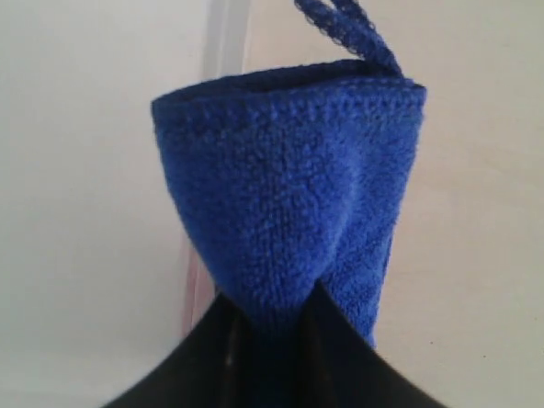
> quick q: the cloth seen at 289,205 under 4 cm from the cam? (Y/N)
N.
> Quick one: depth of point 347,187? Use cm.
9.9
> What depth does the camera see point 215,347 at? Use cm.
8.2
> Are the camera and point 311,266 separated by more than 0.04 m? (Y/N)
Y.
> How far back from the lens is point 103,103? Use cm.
18.1
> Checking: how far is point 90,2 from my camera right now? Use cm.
17.0
